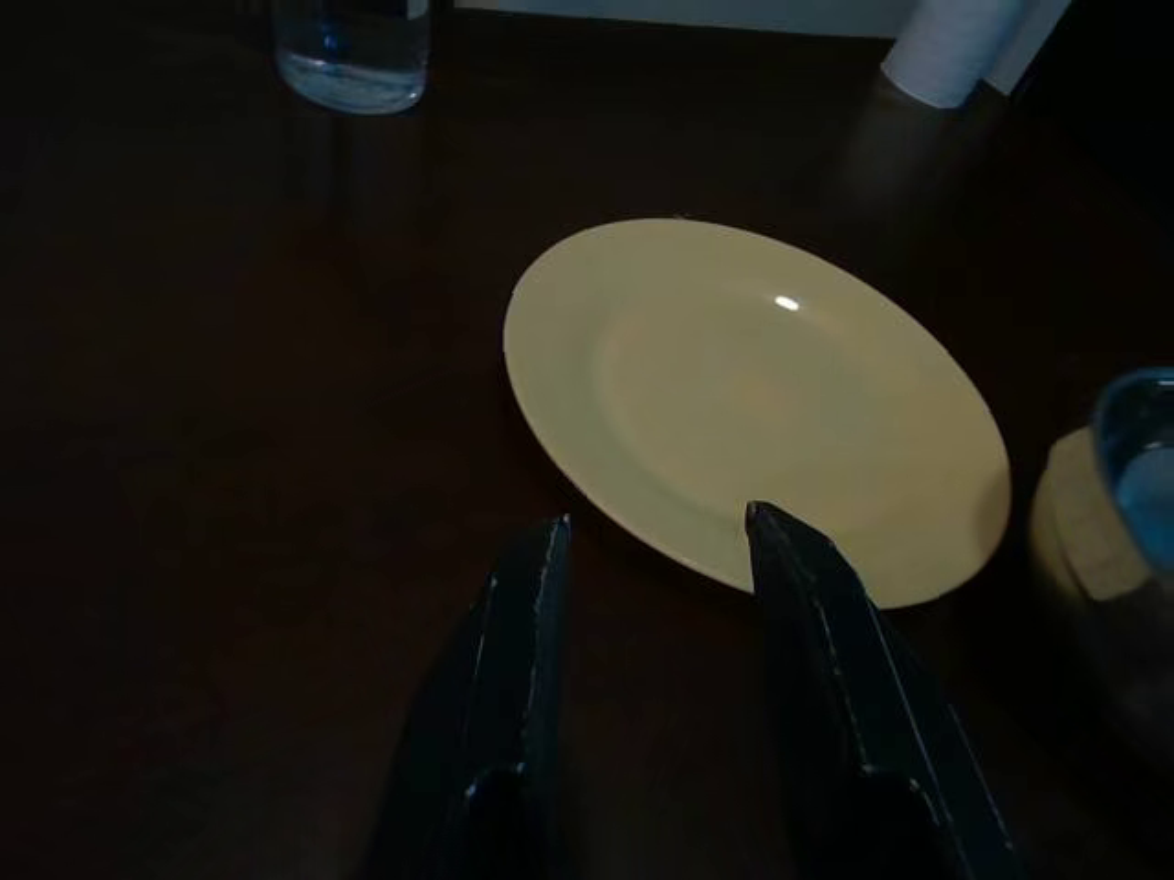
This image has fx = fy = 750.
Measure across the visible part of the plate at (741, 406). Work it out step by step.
True size: about 19.1 cm
Endpoints: (514, 293), (1001, 536)
Apparent size = sqrt((1001 - 514)^2 + (536 - 293)^2) = 544 px
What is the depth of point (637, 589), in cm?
21.9
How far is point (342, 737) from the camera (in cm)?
17.2
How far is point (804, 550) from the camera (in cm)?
8.9
